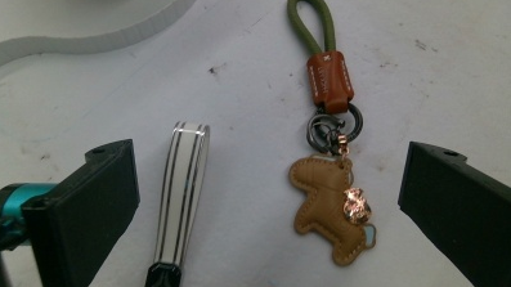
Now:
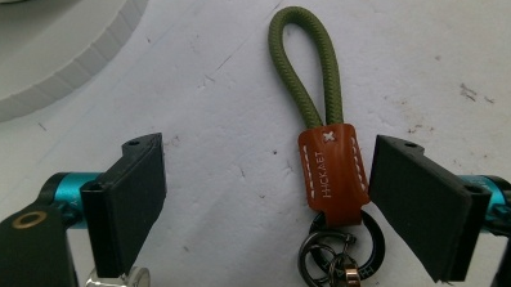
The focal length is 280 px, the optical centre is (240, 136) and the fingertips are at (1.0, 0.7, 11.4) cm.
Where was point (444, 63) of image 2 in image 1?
[405, 27]
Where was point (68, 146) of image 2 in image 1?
[151, 67]
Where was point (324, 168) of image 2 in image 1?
[323, 75]
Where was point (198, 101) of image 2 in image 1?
[239, 43]
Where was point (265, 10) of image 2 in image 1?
out of view
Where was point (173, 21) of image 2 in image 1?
out of view
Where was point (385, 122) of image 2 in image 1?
[365, 60]
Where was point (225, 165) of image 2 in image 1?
[258, 81]
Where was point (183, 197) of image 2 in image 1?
[229, 99]
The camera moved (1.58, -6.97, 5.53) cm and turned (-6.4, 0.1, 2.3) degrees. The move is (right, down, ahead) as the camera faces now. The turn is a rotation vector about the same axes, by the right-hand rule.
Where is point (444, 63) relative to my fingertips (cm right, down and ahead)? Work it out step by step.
Match in image 1: (405, 27)
Lens distortion: small
Corrected for the turn = (405, 27) rotated by (6.4, -0.1, -2.3) degrees = (408, -18)
Disparity in y = -18 − 63 = -81 px
Pixels from centre = -18 − 136 = -154 px
Depth = (focal length × move down − pixels from centre × move ahead) / disparity = (280 × (-6.97) − (-154) × 5.53) / (-81) = (-1951.6 − (-851.62)) / (-81) = -1099.98 / (-81) = 13.6 cm
Right of the camera = (x − centre x) × depth / focal length = (444 − 240) × 13.6 / 280 = 9.9 cm
Down from the camera = (y − centre y) × depth / focal length = (63 − 136) × 13.6 / 280 = -3.5 cm
Offset = (right, down, depth) − fingertips = (9.9, -3.5, 13.6) − (1.0, 0.7, 11.4) = (8.9, -4.2, 2.2) cm
If I closed now, would that point be between the fingertips? no
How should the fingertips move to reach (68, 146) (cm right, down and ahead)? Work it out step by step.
Match in image 1: (151, 67)
Lens distortion: small
Corrected for the turn = (151, 67) rotated by (6.4, -0.1, -2.3) degrees = (144, 37)
Disparity in y = 37 − 146 = -109 px
Pixels from centre = 37 − 136 = -99 px
Depth = (focal length × move down − pixels from centre × move ahead) / disparity = (280 × (-6.97) − (-99) × 5.53) / (-109) = (-1951.6 − (-547.47)) / (-109) = -1404.13 / (-109) = 12.9 cm
Right of the camera = (x − centre x) × depth / focal length = (68 − 240) × 12.9 / 280 = -7.9 cm
Down from the camera = (y − centre y) × depth / focal length = (146 − 136) × 12.9 / 280 = 0.5 cm
Offset = (right, down, depth) − fingertips = (-7.9, 0.5, 12.9) − (1.0, 0.7, 11.4) = (-8.9, -0.2, 1.5) cm
If I closed now, would that point be between the fingertips? no
